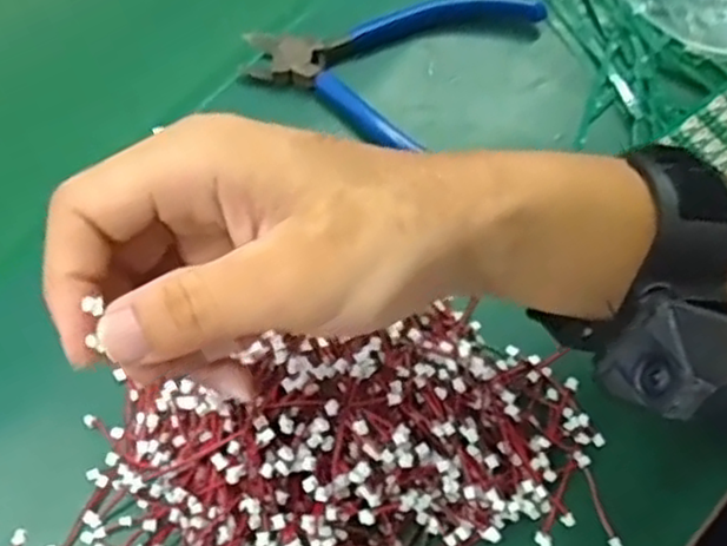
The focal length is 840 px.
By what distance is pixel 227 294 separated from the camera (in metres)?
0.217

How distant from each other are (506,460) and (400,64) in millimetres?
202

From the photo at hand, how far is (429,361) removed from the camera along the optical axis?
33.7 centimetres

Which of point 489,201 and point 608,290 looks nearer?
point 489,201

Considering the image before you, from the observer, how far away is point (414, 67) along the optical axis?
429 millimetres

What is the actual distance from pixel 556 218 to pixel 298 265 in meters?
0.085

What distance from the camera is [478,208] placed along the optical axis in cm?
24.0

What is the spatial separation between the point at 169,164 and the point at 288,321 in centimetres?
5.1

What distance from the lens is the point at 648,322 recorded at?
0.241m

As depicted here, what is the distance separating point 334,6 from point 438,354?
0.701ft

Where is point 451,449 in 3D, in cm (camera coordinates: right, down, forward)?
(3.5, 7.1, 32.6)

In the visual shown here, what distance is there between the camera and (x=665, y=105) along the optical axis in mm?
425

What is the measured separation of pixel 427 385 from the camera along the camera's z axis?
0.331 meters

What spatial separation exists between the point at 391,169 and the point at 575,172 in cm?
6.0

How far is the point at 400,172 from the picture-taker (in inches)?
9.17

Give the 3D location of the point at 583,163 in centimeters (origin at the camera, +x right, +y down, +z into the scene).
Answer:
(6.6, -3.2, 25.9)

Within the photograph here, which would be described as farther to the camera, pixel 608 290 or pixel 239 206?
pixel 608 290

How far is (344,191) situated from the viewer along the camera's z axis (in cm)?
22.4

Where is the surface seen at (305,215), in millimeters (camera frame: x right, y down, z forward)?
(-15, -14, 221)

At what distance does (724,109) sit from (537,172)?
0.688 feet
